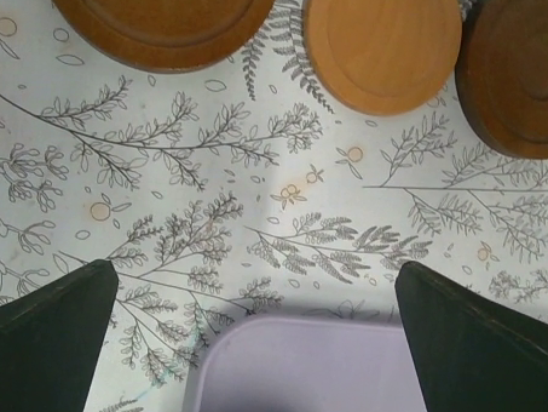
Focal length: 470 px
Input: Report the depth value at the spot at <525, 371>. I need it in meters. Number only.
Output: 0.080
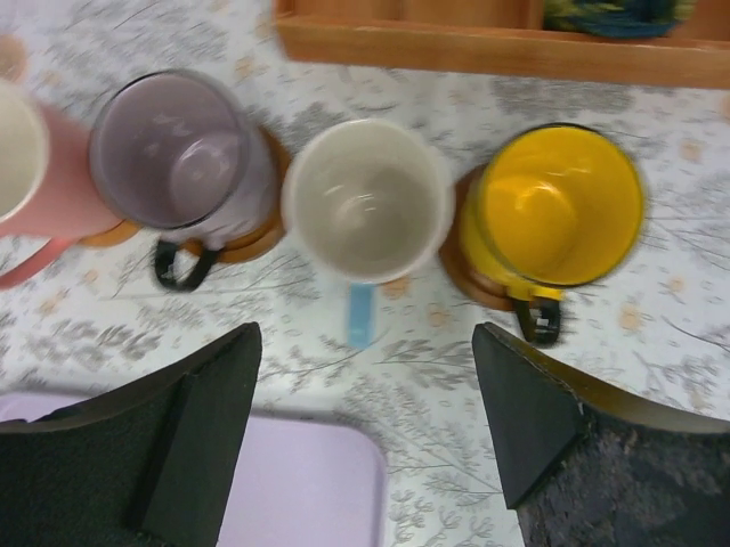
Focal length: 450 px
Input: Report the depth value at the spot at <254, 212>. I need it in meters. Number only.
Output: 0.289
